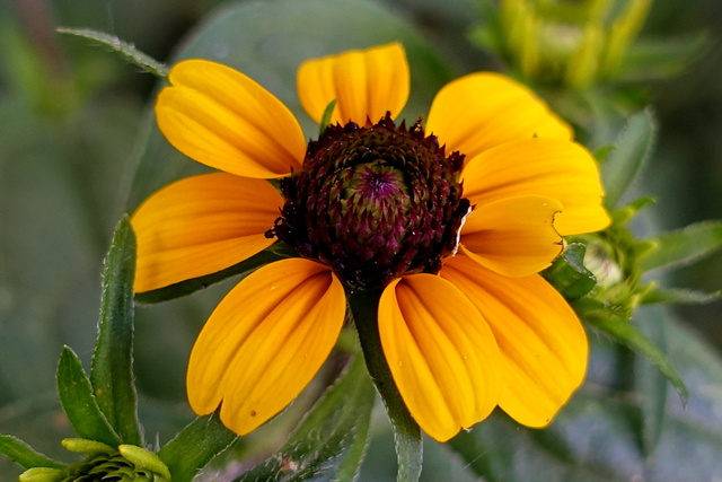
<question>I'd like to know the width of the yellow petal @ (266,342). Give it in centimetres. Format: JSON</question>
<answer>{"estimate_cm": 1}</answer>
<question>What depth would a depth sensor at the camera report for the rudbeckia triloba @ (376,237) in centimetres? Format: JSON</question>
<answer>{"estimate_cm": 10}</answer>
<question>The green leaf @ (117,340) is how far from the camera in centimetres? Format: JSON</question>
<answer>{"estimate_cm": 10}</answer>
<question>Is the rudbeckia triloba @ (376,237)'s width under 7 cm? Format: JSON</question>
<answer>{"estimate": true}</answer>
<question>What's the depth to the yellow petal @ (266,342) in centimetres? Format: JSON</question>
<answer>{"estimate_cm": 9}</answer>
